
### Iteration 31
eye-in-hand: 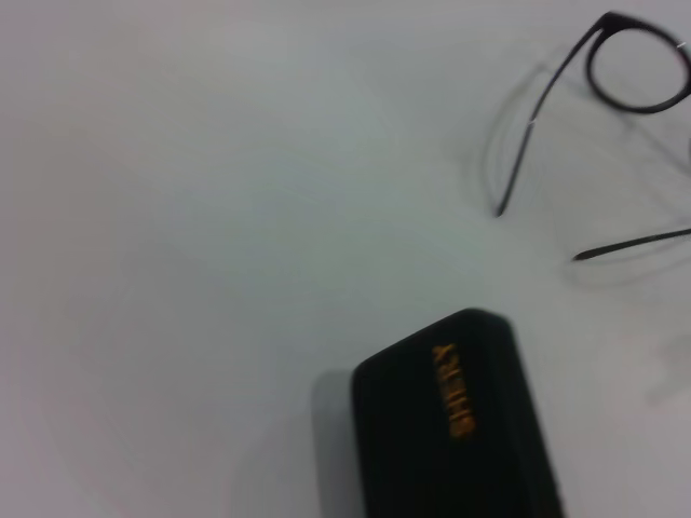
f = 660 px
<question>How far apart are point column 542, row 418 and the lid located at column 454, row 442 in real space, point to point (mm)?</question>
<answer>104 millimetres.</answer>
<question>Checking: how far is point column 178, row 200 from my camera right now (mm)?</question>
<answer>298 millimetres.</answer>
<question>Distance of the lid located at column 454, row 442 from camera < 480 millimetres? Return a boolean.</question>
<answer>True</answer>

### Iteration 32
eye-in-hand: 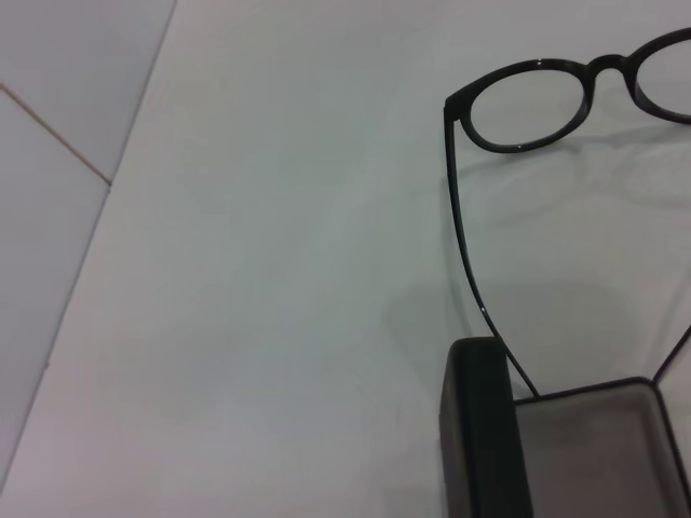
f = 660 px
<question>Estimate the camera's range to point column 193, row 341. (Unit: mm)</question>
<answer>370 millimetres.</answer>

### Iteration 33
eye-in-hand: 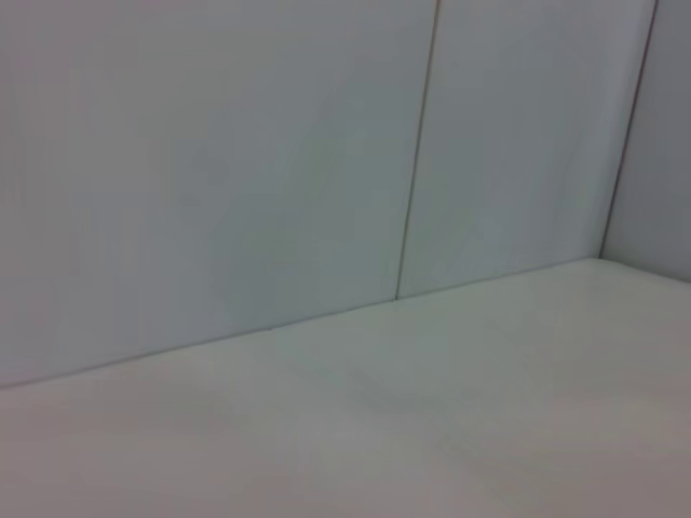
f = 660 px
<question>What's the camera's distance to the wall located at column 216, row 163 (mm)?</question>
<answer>411 millimetres.</answer>
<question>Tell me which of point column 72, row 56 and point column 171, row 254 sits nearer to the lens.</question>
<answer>Point column 72, row 56.</answer>
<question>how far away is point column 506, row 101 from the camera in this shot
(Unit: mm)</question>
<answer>601 millimetres.</answer>
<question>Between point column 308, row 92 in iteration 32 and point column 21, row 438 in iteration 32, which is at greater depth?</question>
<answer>Point column 308, row 92 in iteration 32.</answer>
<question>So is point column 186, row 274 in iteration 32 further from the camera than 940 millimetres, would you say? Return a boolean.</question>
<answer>False</answer>
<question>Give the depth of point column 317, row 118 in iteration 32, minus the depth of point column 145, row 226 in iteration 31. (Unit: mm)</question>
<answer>140 millimetres.</answer>
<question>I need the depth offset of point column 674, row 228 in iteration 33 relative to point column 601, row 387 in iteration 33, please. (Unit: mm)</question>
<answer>316 millimetres.</answer>
